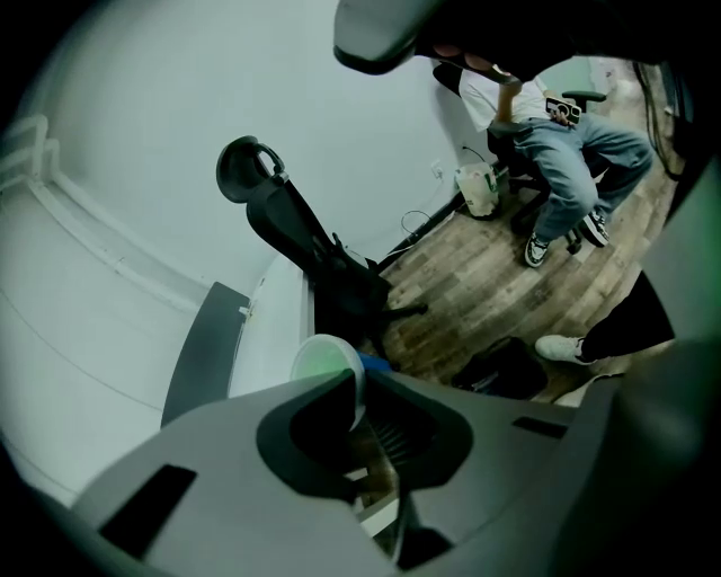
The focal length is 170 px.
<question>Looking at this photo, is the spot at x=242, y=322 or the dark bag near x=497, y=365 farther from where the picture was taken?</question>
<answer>spot at x=242, y=322</answer>
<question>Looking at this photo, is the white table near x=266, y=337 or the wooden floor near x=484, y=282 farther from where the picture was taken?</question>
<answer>wooden floor</answer>
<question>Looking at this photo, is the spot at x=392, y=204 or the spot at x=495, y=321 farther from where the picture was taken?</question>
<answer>spot at x=392, y=204</answer>
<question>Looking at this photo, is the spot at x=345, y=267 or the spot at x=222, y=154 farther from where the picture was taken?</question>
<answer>spot at x=345, y=267</answer>
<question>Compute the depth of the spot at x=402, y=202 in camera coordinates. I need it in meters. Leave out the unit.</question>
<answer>1.092</answer>
